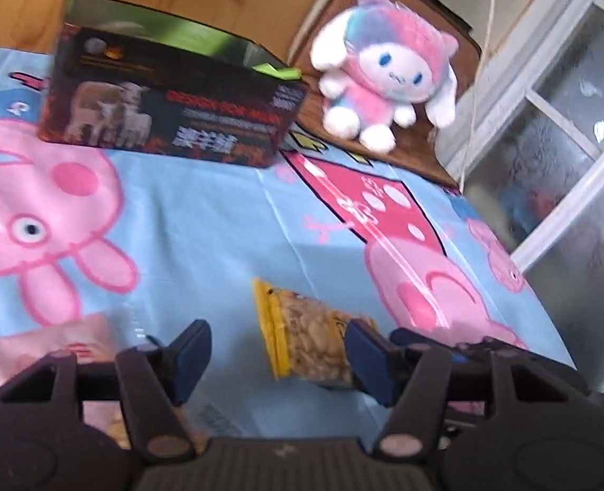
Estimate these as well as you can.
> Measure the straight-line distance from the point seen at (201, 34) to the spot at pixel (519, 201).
About 62.6 centimeters.
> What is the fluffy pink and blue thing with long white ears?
A plush toy
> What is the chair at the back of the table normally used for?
Sitting on
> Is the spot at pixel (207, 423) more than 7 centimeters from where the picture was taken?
yes
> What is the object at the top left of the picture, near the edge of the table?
It is a dark open box with pictures of sheep on its side.
